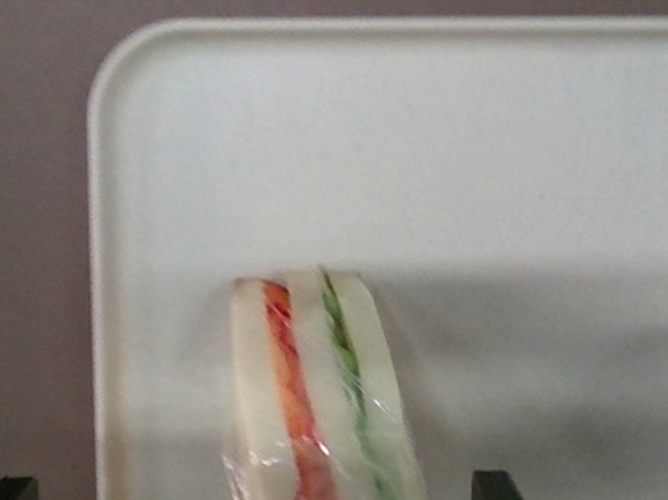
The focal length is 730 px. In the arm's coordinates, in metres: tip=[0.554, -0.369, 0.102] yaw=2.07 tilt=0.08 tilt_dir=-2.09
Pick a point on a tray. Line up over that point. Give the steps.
Tray: pixel (601, 176)
Where the gripper would land: (269, 385)
Error right in the image ≈ 0.112 m
Error up in the image ≈ 0.056 m
Image right, in the arm's axes = (cos(yaw), sin(yaw)) = (cos(2.07), sin(2.07)) = (-0.479, 0.878)
Image up, in the arm's axes = (-sin(yaw), cos(yaw)) = (-0.878, -0.479)
Move = error right × image right + error up × image up = 0.112 × (-0.479, 0.878) + 0.056 × (-0.878, -0.479) = (-0.103, 0.072) m
Goal = tip + move = (0.554, -0.369) + (-0.103, 0.072) = (0.451, -0.297) m
Length of the move = √((-0.103)² + 0.072²) = 0.126 m
Lined up to begin with (within 0.02 m)? 0.126 ≥ 0.02, so no
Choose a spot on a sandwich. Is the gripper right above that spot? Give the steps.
Sandwich: pixel (331, 482)
Where the gripper would land: (269, 385)
Error right in the image ≈ 0.017 m
Error up in the image ≈ -0.019 m
Image right, in the arm's axes = (cos(yaw), sin(yaw)) = (cos(2.07), sin(2.07)) = (-0.479, 0.878)
Image up, in the arm's axes = (-sin(yaw), cos(yaw)) = (-0.878, -0.479)
Move = error right × image right + error up × image up = 0.017 × (-0.479, 0.878) + (-0.019) × (-0.878, -0.479) = (0.009, 0.024) m
Goal = tip + move = (0.554, -0.369) + (0.009, 0.024) = (0.563, -0.345) m
Length of the move = √(0.009² + 0.024²) = 0.026 m
Lined up (within 0.02 m)? 0.026 ≥ 0.02, so no
